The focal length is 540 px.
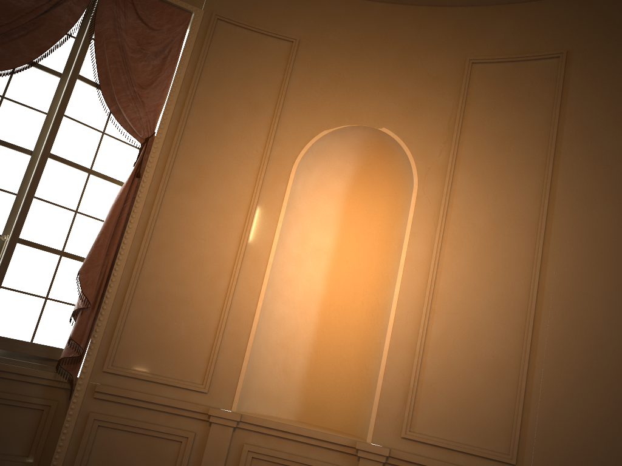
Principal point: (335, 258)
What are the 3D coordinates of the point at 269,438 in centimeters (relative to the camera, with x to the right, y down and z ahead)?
(-44, 121, 360)

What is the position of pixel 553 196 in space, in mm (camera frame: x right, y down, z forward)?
(1425, -404, 3534)

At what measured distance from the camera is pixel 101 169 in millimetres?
3921

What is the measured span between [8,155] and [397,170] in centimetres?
278

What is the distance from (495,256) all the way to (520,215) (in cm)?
32

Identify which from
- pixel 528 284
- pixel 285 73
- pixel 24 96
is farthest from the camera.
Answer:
pixel 285 73

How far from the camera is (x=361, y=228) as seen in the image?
173 inches

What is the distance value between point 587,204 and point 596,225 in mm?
156

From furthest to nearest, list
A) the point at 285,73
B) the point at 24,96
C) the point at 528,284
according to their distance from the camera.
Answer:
the point at 285,73, the point at 24,96, the point at 528,284

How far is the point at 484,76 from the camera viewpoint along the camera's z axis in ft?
13.2

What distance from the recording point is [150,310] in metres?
3.71

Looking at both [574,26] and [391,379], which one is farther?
[574,26]

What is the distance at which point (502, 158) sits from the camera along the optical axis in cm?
378

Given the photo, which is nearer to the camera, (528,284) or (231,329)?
(528,284)

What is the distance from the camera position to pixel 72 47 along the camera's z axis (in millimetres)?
3933

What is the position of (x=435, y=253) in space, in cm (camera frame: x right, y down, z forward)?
(69, -3, 372)

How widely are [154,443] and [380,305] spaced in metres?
1.82

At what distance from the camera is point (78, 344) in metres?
3.49

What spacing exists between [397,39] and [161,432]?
134 inches

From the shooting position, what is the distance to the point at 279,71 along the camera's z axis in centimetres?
424

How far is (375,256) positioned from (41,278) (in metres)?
2.39

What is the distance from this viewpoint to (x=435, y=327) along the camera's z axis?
3.59 metres

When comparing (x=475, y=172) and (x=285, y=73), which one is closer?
(x=475, y=172)
